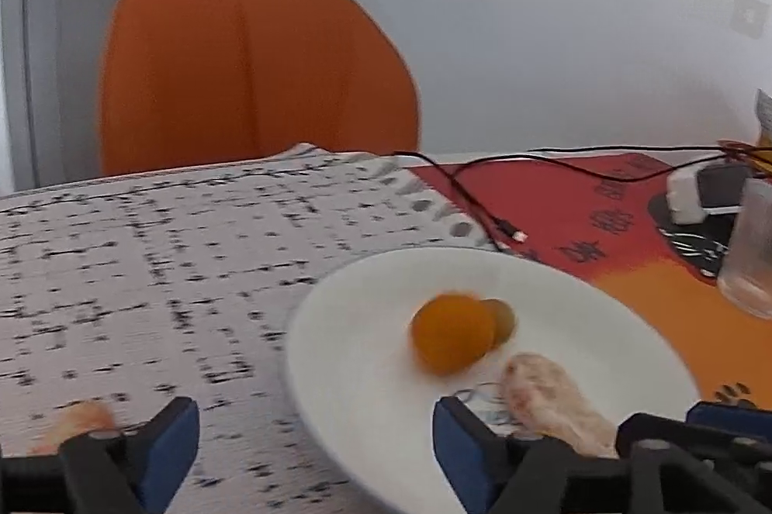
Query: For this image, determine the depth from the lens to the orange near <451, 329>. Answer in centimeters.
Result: It's roughly 27.6 cm from the lens.
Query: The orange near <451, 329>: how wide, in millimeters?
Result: That'd be about 43 mm.
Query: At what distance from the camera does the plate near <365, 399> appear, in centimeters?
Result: I'd say 26.3 cm.
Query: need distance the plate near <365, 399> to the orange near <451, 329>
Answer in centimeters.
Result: About 5.5 cm apart.
